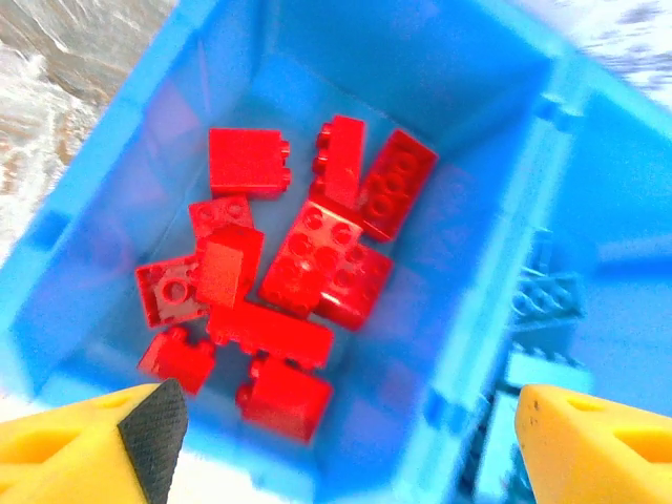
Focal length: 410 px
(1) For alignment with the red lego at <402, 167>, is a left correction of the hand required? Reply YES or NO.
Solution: NO
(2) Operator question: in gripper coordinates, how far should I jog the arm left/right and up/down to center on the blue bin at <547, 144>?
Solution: Right by 0.086 m, up by 0.038 m
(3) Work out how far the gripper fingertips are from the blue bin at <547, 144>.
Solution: About 0.145 m
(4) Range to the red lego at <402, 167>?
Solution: About 0.255 m
